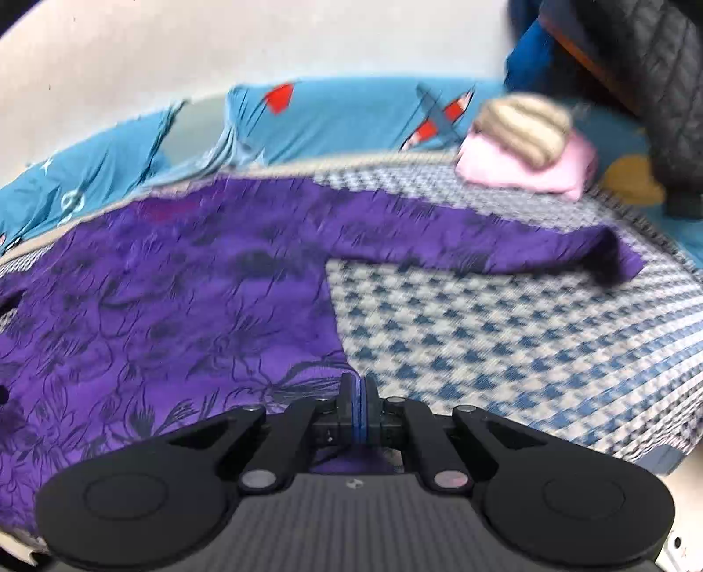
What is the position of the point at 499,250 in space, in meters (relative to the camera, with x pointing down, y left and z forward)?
(-0.056, -0.151, 0.310)

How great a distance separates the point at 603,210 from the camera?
395 mm

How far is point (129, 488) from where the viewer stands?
0.044 meters

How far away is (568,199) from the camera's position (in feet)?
1.345

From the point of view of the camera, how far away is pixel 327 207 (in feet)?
1.317

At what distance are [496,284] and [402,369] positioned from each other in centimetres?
13.0

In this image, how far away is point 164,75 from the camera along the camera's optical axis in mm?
465

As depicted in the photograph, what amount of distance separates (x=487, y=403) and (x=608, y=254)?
0.622 feet

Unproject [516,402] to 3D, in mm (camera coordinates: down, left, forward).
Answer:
(67, -112, 197)

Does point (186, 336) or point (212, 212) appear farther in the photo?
point (212, 212)

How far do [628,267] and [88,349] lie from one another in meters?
0.517

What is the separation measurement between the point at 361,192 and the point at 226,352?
28.4cm

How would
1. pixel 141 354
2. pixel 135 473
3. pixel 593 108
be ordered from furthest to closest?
1. pixel 593 108
2. pixel 141 354
3. pixel 135 473

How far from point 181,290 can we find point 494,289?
307 millimetres

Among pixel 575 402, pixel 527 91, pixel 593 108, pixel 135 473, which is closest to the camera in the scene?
pixel 135 473

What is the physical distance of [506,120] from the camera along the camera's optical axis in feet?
1.428

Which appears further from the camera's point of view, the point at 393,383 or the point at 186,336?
the point at 186,336

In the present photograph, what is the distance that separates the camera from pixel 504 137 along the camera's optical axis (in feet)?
1.446

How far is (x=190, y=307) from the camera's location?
0.928 ft

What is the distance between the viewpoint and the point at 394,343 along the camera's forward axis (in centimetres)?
24.2

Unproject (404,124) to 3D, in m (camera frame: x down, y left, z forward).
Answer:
(-0.337, -0.098, 0.546)

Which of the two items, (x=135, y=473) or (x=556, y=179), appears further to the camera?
(x=556, y=179)

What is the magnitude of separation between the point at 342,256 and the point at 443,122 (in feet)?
1.394
